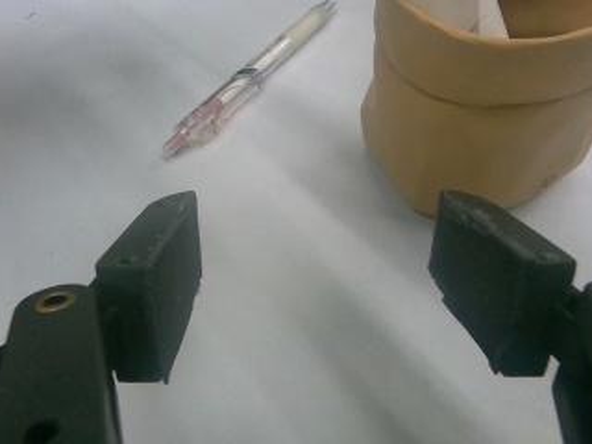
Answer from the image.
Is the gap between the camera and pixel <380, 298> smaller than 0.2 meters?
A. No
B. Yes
B
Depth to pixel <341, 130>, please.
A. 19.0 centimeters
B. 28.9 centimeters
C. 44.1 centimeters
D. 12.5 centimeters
A
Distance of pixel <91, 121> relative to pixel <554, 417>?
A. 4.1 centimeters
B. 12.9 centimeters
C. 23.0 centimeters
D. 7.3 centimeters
C
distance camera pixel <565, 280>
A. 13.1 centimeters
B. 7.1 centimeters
B
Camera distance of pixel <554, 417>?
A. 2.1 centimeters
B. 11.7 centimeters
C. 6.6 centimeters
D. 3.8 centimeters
B
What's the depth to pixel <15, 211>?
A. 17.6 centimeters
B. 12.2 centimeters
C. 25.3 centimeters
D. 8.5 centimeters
A
